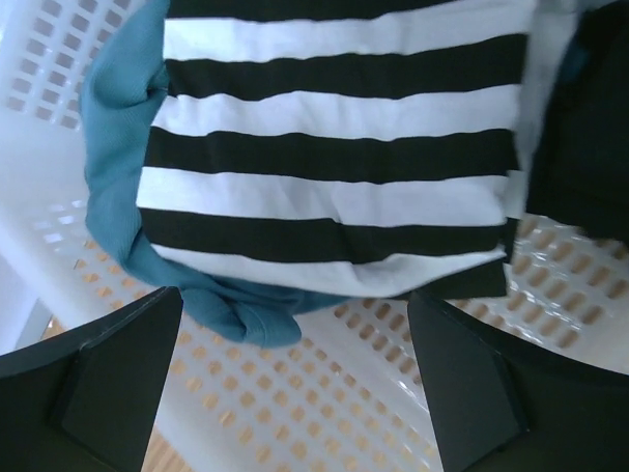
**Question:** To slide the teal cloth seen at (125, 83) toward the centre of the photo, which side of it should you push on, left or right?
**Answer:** left

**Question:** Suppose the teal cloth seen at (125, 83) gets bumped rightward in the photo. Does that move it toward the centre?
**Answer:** yes

